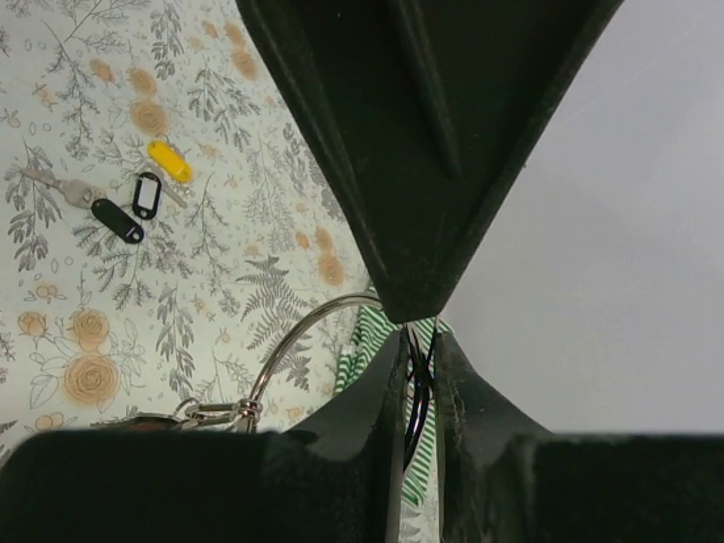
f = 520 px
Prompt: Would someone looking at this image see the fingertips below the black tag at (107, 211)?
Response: Yes.

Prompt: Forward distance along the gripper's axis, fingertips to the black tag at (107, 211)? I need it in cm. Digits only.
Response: 24.1

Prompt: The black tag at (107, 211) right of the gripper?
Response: No.

